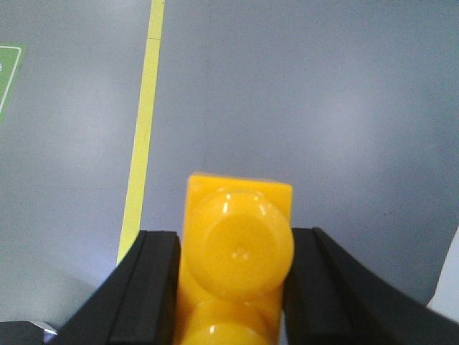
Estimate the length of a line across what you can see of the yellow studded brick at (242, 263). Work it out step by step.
Physical size: about 3.3 cm
Edges: (181, 258), (289, 268)
Size in the image = sqrt((289 - 181)^2 + (268 - 258)^2) = 108 px
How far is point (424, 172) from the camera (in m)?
1.299
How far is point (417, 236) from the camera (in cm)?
118.5
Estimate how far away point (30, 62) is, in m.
1.362
